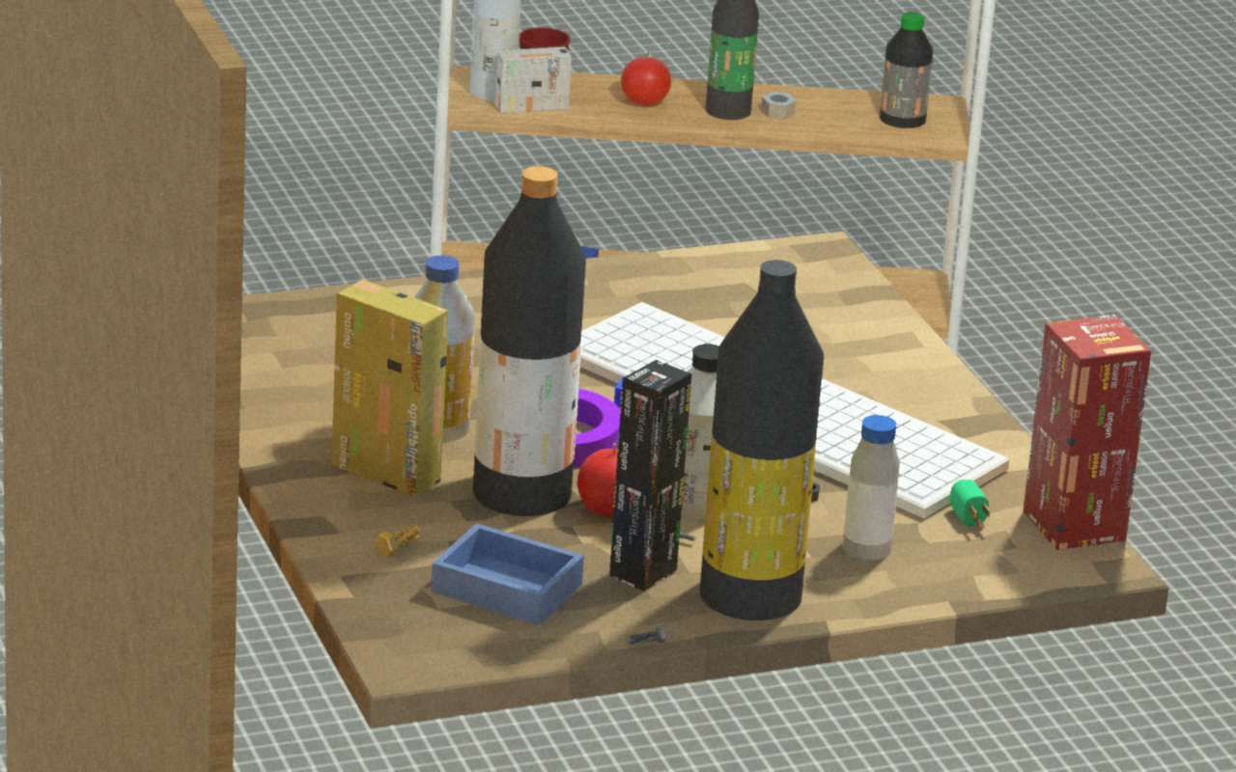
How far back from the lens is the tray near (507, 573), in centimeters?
From the look of it, the tray near (507, 573) is 358 cm from the camera.
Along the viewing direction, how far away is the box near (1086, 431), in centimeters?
The camera is separated from the box near (1086, 431) by 363 cm.
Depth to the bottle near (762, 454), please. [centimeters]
Measured from the camera, the bottle near (762, 454) is 347 cm away.
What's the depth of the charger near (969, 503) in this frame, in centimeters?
The distance between the camera and the charger near (969, 503) comes out to 369 cm.
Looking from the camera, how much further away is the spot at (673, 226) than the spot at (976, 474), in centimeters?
The distance from the camera to the spot at (673, 226) minus the distance to the spot at (976, 474) comes out to 259 cm.
